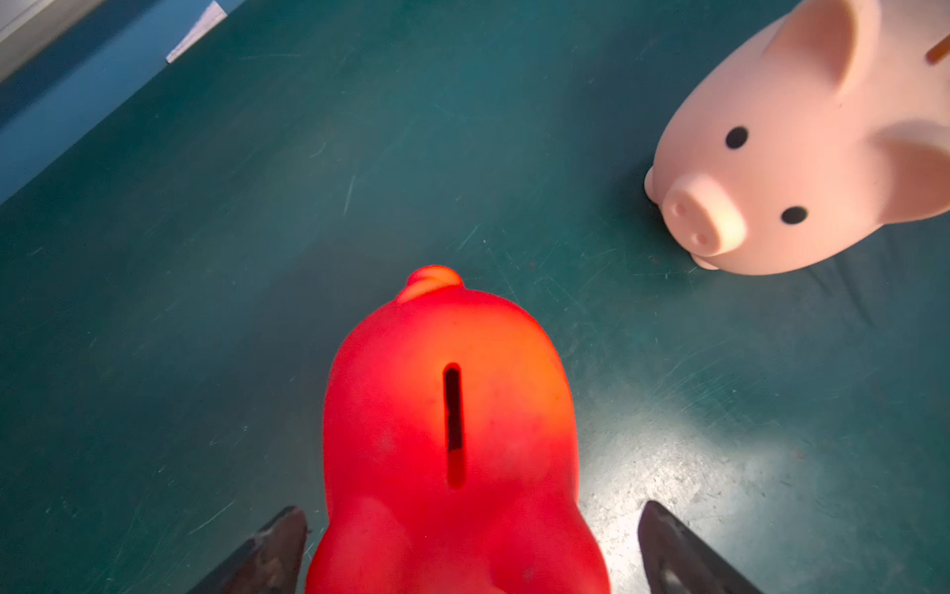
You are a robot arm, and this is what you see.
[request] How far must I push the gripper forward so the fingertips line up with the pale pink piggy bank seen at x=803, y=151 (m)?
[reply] 0.075 m.
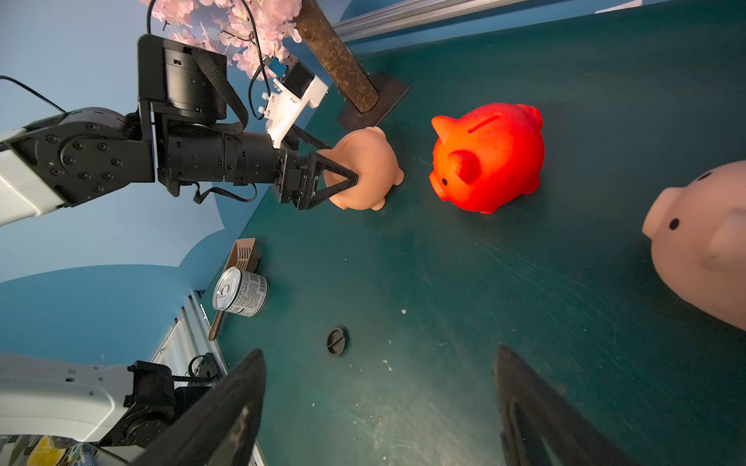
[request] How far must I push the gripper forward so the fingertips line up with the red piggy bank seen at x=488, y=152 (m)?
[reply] 0.199 m.
